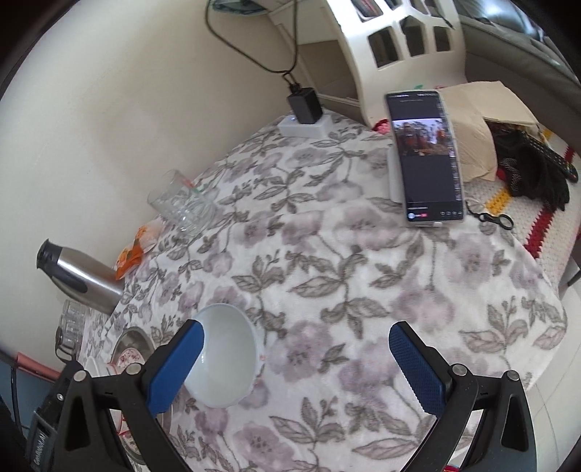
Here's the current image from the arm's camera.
closer to viewer the spot at pixel (416, 295) vs the spot at pixel (323, 283)	the spot at pixel (416, 295)
more distant: the spot at pixel (293, 392) or the spot at pixel (331, 151)	the spot at pixel (331, 151)
closer to camera (the spot at pixel (406, 176) vs the spot at pixel (380, 397))	the spot at pixel (380, 397)
est. distance the spot at pixel (406, 176) to the spot at pixel (380, 397)	23.1cm
the spot at pixel (331, 151) distance from the spot at pixel (157, 188)	32.4cm
camera range to the spot at pixel (157, 188)	34.5cm
